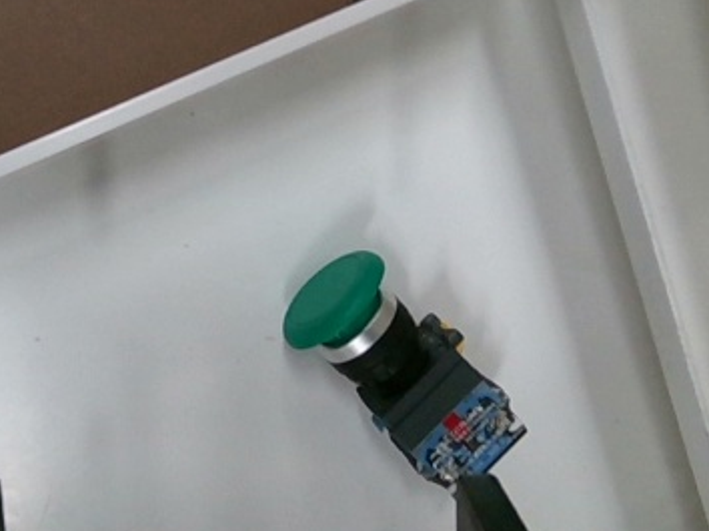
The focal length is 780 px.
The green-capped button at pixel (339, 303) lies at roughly 23 cm from the camera.
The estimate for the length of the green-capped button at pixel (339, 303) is 4 cm.
